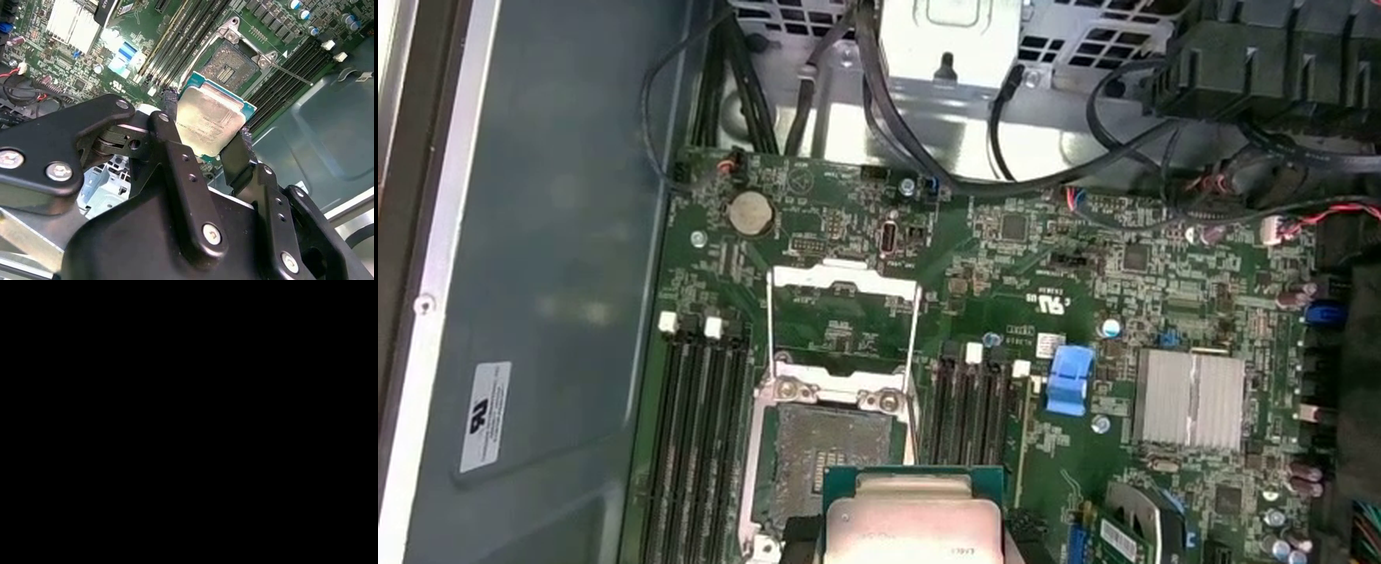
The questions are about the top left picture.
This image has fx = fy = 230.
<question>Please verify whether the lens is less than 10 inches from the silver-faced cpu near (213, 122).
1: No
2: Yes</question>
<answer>2</answer>
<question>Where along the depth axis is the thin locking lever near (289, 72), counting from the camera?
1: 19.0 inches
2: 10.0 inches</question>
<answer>2</answer>
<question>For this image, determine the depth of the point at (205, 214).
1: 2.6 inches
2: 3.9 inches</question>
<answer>1</answer>
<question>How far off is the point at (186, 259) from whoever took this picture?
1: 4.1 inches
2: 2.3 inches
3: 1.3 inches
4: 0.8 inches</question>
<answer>2</answer>
